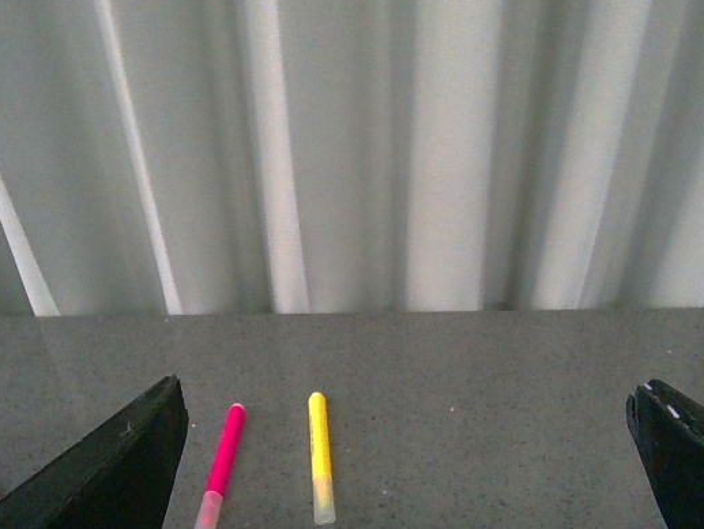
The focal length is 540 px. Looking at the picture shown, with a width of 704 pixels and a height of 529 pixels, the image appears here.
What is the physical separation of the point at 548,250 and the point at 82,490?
615 mm

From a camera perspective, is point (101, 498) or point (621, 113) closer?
point (101, 498)

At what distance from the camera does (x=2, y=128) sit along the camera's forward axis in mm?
537

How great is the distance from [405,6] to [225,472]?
445 mm

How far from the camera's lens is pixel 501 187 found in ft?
1.999

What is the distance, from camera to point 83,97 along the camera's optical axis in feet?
1.889

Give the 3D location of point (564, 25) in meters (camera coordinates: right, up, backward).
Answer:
(0.207, 0.232, -0.525)

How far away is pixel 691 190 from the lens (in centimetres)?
59.1

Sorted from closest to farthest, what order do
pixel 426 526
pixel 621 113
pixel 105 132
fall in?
pixel 426 526
pixel 621 113
pixel 105 132

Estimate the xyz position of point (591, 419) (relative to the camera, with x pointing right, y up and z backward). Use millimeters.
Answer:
(218, -141, -486)

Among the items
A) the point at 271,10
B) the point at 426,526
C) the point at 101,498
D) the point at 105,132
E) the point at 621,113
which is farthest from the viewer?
the point at 105,132

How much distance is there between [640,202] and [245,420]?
506 millimetres

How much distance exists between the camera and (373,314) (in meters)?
0.647

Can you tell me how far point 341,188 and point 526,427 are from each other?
30.5 centimetres

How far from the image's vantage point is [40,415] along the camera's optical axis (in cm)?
51.0

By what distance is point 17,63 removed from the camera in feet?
1.725

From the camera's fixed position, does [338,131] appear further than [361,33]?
Yes

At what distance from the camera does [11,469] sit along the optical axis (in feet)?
1.488

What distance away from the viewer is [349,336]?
609 mm

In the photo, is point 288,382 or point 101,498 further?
point 288,382

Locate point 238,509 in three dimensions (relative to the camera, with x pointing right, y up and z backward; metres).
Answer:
(-0.087, -0.188, -0.412)

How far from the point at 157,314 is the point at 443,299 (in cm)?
36.3

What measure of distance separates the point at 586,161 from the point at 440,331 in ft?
0.777
